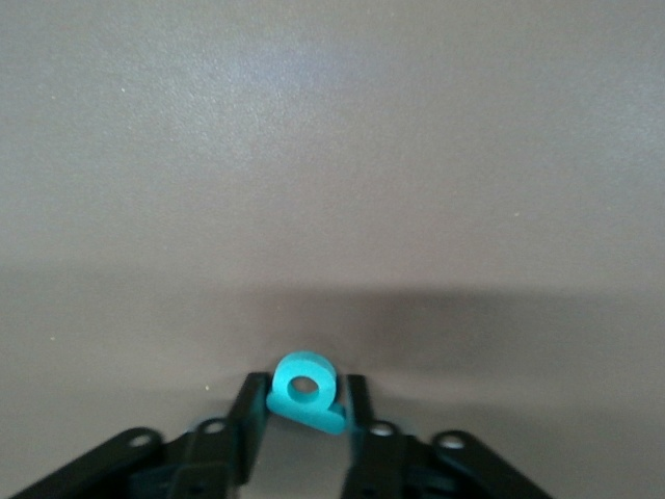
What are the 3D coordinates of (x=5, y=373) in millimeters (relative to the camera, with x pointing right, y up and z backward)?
(-133, -50, -161)

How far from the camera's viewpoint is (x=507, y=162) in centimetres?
14.8

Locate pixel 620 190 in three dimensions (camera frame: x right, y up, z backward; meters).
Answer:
(0.106, 0.022, -0.148)

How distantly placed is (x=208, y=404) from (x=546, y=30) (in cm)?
19.0

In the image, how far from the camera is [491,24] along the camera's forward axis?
0.468 feet

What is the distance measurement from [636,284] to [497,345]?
0.057 meters

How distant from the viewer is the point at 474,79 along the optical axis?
0.145m

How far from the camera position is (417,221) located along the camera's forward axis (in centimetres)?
15.1

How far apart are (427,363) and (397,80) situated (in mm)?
107

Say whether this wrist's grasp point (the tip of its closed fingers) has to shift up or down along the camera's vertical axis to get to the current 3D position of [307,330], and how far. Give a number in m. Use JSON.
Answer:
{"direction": "up", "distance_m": 0.029}

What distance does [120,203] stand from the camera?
0.502 ft

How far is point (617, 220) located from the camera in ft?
0.488

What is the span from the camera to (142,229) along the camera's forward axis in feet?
0.505

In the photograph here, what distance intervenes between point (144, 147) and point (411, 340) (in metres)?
0.126

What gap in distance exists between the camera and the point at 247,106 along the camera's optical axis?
0.148 m

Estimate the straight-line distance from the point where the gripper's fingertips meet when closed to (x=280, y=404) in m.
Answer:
0.017

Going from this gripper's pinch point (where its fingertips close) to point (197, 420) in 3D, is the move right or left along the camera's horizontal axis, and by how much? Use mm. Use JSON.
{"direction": "left", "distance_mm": 45}

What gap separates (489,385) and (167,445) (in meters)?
0.117

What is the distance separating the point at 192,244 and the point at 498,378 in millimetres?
130

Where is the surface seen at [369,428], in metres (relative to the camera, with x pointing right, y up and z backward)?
(0.010, -0.052, -0.117)

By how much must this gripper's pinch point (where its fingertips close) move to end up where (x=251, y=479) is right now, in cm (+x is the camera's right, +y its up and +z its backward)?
(-2.3, -3.4, 0.0)

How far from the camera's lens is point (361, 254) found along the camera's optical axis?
0.501ft
